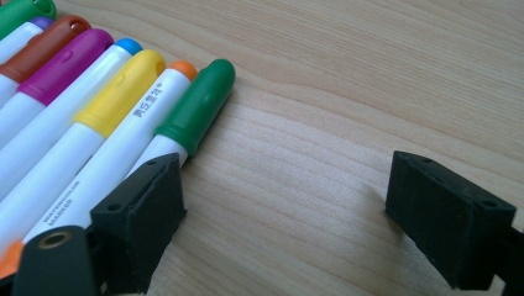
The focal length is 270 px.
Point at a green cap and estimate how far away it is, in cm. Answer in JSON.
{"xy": [185, 123], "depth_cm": 9.2}
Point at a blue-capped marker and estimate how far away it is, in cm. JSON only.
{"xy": [30, 144], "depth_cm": 9.4}
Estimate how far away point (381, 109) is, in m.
0.126
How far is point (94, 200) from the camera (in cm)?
8.0
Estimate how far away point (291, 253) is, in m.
0.095
